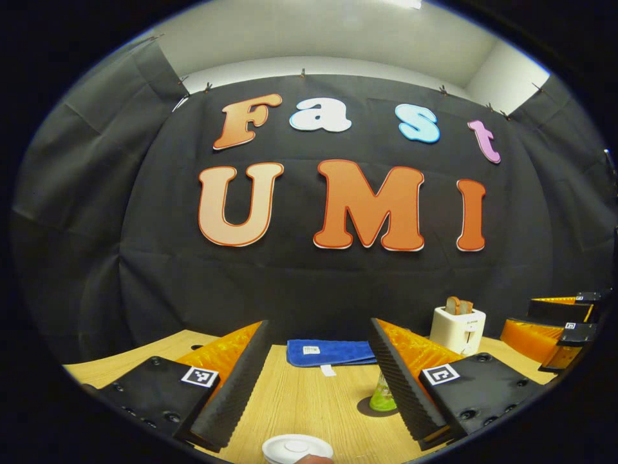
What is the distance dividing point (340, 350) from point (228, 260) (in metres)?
0.481

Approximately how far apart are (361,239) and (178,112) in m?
1.034

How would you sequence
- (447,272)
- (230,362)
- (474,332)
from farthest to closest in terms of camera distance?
(447,272), (474,332), (230,362)

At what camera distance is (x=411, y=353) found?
0.083 m

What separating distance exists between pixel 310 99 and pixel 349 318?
0.967m

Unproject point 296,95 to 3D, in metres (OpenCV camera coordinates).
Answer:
(-0.063, -0.680, 0.719)

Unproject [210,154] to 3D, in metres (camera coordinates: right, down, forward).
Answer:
(-0.375, -0.331, 0.669)

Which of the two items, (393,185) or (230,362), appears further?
(393,185)

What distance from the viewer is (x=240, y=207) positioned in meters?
0.652

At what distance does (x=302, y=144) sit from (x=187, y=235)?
1.779 ft

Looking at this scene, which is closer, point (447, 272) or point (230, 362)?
point (230, 362)

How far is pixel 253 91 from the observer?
0.708m

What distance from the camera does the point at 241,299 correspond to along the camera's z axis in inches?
24.54

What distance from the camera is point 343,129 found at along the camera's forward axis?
0.669 meters

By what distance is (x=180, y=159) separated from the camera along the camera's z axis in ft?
2.146

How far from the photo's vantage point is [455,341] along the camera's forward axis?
37.5 centimetres

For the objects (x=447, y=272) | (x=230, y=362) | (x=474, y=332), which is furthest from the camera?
(x=447, y=272)

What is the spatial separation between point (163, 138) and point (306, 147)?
0.641 meters

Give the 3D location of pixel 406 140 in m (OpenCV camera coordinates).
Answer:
(0.361, -0.393, 0.639)

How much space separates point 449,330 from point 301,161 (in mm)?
751

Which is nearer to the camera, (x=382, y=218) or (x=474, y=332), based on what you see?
(x=474, y=332)

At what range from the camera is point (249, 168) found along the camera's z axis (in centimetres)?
66.4

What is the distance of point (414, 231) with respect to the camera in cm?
59.0
